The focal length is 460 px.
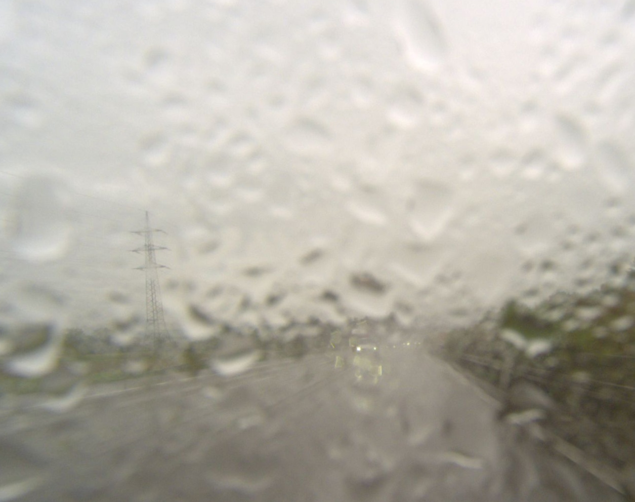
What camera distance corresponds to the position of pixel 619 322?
7852 millimetres

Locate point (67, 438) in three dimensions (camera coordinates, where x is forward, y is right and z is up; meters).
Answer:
(9.07, -4.64, -3.59)

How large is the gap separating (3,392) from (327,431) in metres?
15.0

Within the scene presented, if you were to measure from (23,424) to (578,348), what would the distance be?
12.1 m

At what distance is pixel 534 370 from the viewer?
9.20m

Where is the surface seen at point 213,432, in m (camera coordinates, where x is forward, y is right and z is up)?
(8.74, -1.95, -3.47)

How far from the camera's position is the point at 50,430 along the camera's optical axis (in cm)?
1000

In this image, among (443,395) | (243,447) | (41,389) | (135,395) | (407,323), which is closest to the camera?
(407,323)

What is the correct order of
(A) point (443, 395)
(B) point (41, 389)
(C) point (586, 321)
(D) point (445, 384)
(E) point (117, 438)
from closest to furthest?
1. (E) point (117, 438)
2. (C) point (586, 321)
3. (A) point (443, 395)
4. (D) point (445, 384)
5. (B) point (41, 389)

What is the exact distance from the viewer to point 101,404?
45.8 feet

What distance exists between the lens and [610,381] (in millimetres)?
7579

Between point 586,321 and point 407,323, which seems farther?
point 586,321

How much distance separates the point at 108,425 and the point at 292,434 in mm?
4664

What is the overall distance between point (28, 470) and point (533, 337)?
9.25 metres

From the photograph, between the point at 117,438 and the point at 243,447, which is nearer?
the point at 243,447

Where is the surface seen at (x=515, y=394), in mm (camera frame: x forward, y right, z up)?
(10562, 5008, -3570)

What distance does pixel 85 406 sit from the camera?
13953 millimetres

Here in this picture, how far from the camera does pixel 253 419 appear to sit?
10.00m

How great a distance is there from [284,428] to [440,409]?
11.3 ft

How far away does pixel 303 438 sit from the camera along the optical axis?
7.63m

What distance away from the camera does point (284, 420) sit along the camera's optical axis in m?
9.72

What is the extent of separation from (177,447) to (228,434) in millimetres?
1055

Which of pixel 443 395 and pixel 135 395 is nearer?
pixel 443 395
